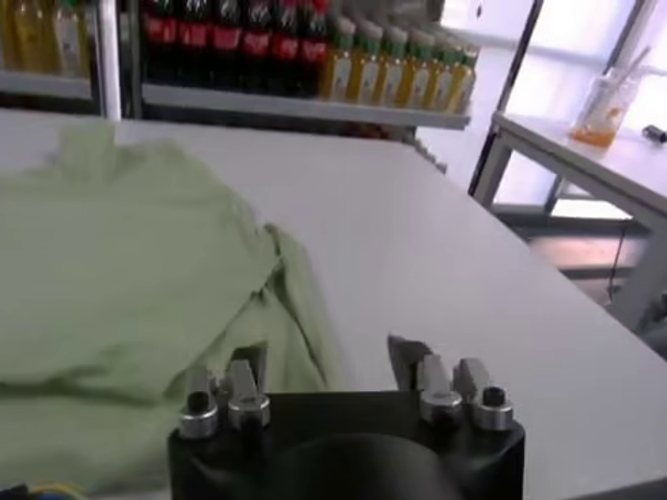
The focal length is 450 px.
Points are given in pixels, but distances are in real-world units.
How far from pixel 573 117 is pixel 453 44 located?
1282 mm

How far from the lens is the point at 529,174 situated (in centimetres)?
239.7

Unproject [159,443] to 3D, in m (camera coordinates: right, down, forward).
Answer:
(-0.084, 0.093, 0.213)

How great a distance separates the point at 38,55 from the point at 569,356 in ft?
3.66

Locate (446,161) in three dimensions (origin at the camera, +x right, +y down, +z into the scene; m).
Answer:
(0.484, -0.382, 1.958)

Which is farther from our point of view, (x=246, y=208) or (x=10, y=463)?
(x=246, y=208)

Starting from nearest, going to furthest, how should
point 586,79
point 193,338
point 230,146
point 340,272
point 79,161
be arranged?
point 193,338 → point 340,272 → point 79,161 → point 230,146 → point 586,79

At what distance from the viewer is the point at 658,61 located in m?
2.19

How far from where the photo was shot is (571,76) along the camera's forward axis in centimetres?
206.2

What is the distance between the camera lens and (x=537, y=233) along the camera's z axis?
2516 mm

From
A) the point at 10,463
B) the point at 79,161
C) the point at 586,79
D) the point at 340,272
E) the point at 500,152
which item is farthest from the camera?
the point at 586,79

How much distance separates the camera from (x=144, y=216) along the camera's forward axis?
406 mm

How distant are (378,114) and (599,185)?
1.830 ft

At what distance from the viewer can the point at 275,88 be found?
1.12m

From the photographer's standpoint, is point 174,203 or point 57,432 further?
point 174,203

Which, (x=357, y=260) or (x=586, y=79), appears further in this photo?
(x=586, y=79)

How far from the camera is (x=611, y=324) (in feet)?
1.32

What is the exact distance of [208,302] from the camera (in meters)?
0.32

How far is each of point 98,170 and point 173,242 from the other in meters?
0.16

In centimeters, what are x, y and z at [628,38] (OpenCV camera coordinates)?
(129.1, -92.5, 200.7)

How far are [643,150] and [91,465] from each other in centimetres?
124.9

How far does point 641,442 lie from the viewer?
291 mm

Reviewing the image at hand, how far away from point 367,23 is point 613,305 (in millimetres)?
861
